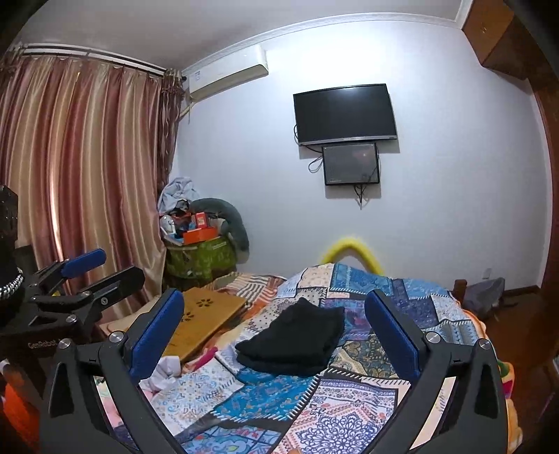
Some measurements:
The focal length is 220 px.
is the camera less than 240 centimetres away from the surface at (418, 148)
Yes.

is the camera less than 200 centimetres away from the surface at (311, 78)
Yes.

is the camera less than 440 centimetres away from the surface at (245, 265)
Yes.

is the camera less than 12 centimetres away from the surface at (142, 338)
Yes.

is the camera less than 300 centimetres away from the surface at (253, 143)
Yes.

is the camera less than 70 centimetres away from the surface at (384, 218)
No.

